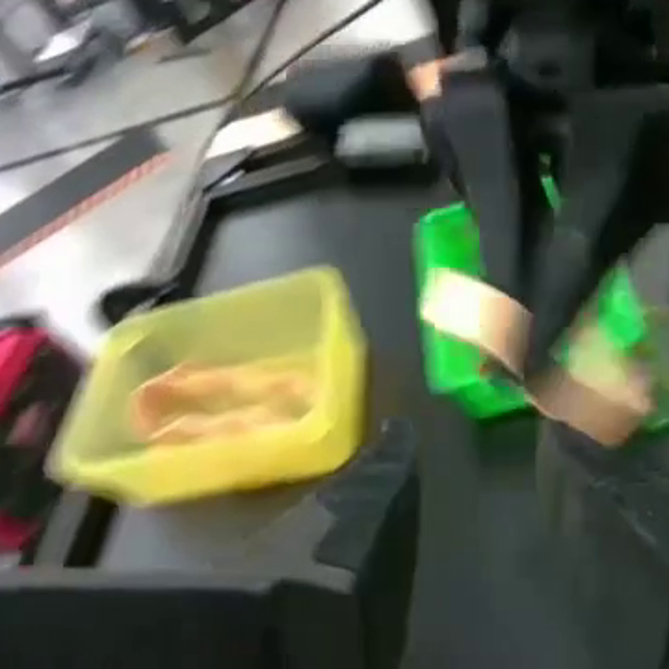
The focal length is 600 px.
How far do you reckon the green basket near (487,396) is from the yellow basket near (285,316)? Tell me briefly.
About 0.172 m apart.
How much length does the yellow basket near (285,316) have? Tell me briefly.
My estimate is 0.204 m.
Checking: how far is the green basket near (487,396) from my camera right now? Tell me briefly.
0.345 m or so.
